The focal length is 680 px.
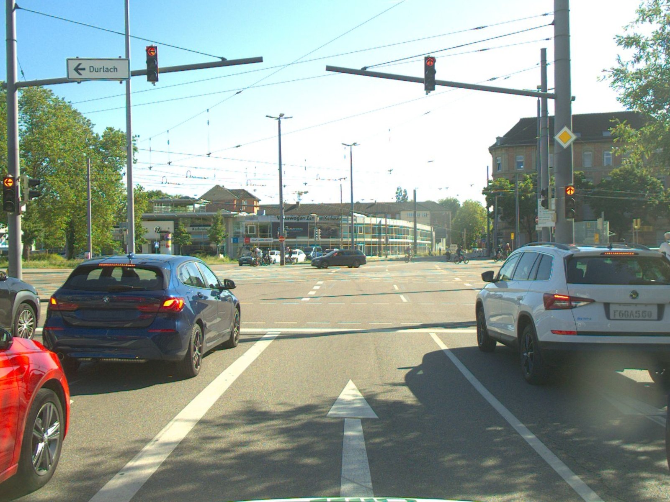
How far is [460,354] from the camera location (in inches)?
414

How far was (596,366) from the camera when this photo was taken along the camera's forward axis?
744 centimetres

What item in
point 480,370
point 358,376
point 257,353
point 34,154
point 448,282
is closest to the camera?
point 358,376

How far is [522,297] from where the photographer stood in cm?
855

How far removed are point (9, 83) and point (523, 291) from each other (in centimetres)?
1343

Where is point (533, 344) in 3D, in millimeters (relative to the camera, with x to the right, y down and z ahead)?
(2291, 1022, 7825)

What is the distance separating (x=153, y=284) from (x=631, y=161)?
26.5 ft

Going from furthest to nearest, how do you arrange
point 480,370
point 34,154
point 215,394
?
point 34,154 > point 480,370 > point 215,394

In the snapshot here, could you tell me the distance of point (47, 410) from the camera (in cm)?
432

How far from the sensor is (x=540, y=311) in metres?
7.88

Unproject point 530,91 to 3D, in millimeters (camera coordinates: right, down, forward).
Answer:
(5060, -3918, 17498)

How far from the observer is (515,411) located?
681cm

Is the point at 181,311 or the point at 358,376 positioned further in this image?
the point at 358,376

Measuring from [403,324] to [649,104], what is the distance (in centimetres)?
656

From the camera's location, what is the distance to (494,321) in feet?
33.9

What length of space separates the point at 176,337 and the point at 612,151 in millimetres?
7620

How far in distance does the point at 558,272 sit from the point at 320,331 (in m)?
6.38

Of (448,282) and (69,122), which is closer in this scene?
(448,282)

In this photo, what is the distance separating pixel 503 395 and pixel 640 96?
5254 mm

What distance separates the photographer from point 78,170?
254 feet

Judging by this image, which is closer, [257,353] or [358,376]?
[358,376]

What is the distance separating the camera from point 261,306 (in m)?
19.6

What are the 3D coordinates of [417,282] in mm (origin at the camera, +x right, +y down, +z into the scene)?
(3886, 1403, 32061)
